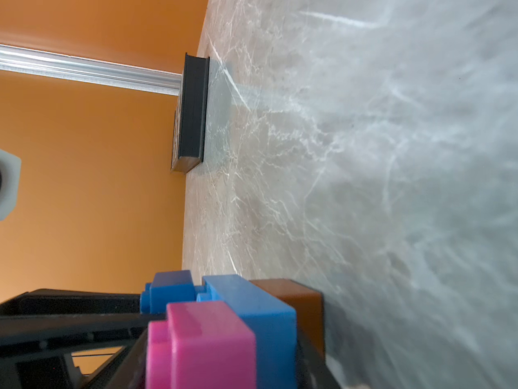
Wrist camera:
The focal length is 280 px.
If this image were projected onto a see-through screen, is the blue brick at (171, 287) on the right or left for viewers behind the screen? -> Right.
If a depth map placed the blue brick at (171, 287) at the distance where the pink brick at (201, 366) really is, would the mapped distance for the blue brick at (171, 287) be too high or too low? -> Too low.
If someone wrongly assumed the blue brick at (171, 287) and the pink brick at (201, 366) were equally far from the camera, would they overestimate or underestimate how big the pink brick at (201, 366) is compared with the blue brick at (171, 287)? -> Overestimate.
